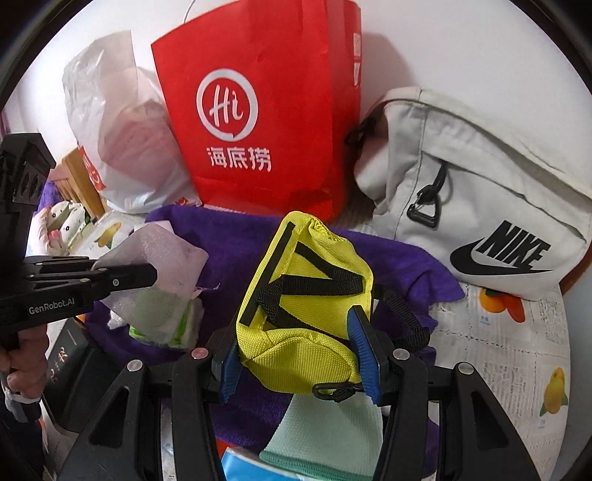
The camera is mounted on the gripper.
Input: Estimate the true distance between the spot at column 403, row 399 and the spot at column 469, row 227. [millimetres] Just the number.
Output: 182
Input: Distance of the spot at column 403, row 399 from the lens? [millimetres] Just the number.
Output: 52
Input: Tell me how far into the scene the spot at column 469, row 227 sits, measured from the camera. [millimetres] Just the number.
Output: 167
Input: Range to the spot at column 388, row 394? [millimetres] Just the number.
Output: 60
Input: Under 300 millimeters from the camera, the spot at column 296, row 157?
Output: yes
